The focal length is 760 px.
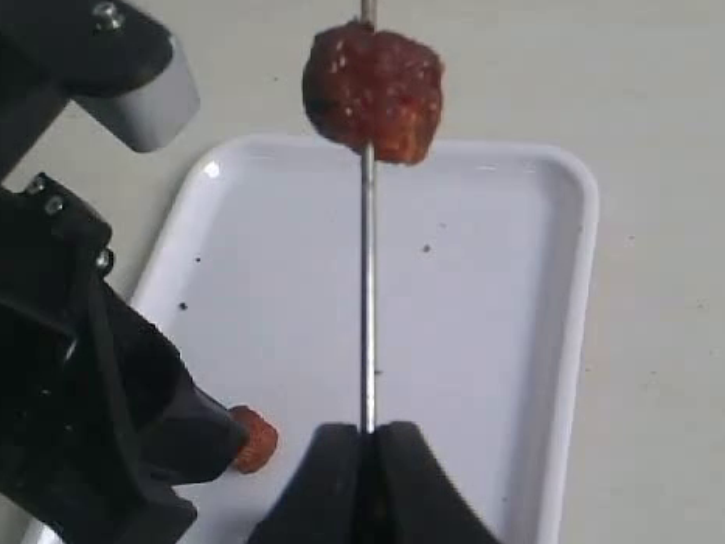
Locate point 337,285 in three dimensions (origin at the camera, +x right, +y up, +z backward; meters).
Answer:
(-0.011, -0.006, -0.327)

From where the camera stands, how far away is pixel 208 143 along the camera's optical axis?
0.390 metres

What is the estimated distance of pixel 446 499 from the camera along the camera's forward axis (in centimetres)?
9.2

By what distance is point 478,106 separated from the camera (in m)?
0.359

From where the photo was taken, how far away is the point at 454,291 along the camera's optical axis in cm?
31.2

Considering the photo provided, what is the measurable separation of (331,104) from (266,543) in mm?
59

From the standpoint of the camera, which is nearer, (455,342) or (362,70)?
(362,70)

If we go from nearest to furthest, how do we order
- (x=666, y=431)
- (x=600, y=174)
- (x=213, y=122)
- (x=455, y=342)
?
1. (x=666, y=431)
2. (x=455, y=342)
3. (x=600, y=174)
4. (x=213, y=122)

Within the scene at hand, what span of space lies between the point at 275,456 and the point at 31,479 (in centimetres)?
12.1

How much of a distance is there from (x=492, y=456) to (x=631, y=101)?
17.0cm

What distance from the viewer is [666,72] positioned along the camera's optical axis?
34.3cm

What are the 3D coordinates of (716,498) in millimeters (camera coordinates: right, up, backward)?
(115, -73, -251)

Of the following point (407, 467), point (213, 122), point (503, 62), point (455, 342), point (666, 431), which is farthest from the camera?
point (213, 122)

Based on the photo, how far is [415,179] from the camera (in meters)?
0.344

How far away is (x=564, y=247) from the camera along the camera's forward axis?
307mm

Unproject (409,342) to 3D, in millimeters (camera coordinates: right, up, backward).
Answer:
(19, -28, -305)

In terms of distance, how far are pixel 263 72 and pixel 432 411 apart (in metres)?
0.213

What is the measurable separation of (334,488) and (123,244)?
0.301 metres

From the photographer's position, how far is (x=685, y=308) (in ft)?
0.938

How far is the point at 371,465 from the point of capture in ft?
0.343

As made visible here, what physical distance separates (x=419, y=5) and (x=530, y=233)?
0.514ft

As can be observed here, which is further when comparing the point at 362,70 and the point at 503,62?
the point at 503,62

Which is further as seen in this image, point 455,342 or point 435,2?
point 435,2
